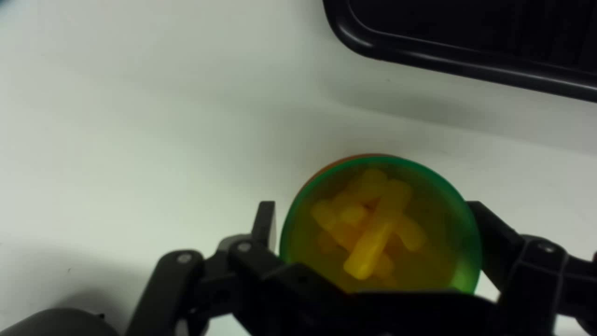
What's the depth to the green cup located at (440, 224)?
[A] 10.7 in [B] 3.4 in [C] 18.9 in [D] 6.0 in
[D] 6.0 in
what is distance of point (361, 89) to the camera
[A] 8.7 in [B] 16.7 in
[A] 8.7 in
what depth is point (546, 221) at
[A] 1.9 in [B] 3.2 in [C] 8.5 in [D] 5.2 in
[C] 8.5 in
Depth reading at point (120, 298)?
[A] 2.7 in [B] 9.6 in [C] 5.1 in
[B] 9.6 in
How much extra distance from the camera does point (121, 222) have compared with point (525, 86)?
[A] 1.1 in [B] 2.0 in
[B] 2.0 in
Which has the larger depth value, point (466, 167) or point (301, 213)?
[A] point (301, 213) [B] point (466, 167)
[B] point (466, 167)
